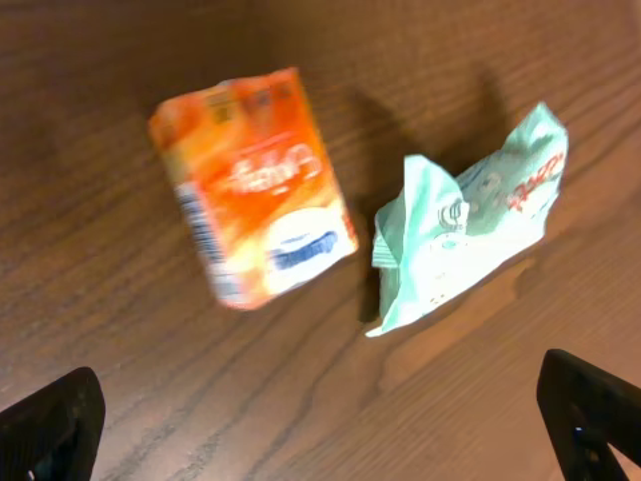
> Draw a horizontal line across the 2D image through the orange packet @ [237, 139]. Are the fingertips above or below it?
The fingertips appear below the orange packet @ [237, 139] in the 2D image.
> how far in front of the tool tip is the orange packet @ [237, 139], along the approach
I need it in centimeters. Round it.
Roughly 8 cm ahead of the tips.
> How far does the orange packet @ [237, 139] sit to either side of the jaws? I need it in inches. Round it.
Probably 1 in to the left.
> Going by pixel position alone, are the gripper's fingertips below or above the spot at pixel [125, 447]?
In the frame, the gripper's fingertips are above the spot at pixel [125, 447].
